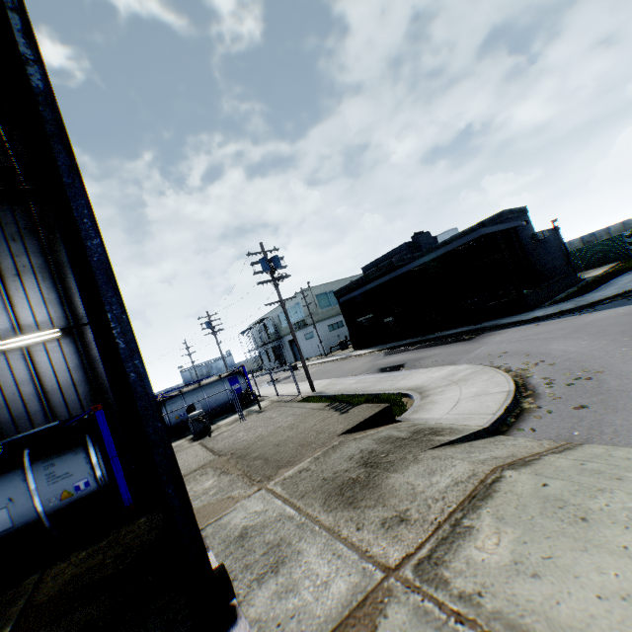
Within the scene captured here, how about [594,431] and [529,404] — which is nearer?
[594,431]

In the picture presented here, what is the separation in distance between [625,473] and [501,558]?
7.34 ft

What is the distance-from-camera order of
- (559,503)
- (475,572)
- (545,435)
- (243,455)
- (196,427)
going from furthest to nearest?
(196,427) > (243,455) > (545,435) > (559,503) > (475,572)

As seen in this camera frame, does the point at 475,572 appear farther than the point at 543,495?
No

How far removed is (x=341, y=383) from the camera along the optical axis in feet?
62.1

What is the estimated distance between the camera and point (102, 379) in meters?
12.0

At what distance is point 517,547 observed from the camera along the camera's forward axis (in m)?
3.27

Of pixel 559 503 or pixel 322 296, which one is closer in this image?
pixel 559 503

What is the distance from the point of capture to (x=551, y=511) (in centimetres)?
357

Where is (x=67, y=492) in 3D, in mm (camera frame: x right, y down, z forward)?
(-6490, 4606, 8258)

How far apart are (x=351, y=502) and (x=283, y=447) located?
173 inches

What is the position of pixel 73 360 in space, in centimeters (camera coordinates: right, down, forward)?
(-882, 163, 1149)

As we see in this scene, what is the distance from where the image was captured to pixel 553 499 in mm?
3725

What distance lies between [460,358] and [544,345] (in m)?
3.53

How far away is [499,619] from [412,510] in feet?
5.92

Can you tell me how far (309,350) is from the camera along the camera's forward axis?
161 ft

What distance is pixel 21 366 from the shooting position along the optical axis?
10719mm

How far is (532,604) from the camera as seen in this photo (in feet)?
8.79

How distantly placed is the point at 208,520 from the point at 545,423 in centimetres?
734

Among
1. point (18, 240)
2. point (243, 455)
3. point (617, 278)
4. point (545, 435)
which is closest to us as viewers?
point (545, 435)

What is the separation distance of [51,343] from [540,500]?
557 inches

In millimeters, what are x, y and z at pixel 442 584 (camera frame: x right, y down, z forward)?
(1271, 2686, 3166)

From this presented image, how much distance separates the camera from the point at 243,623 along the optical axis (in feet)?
11.5
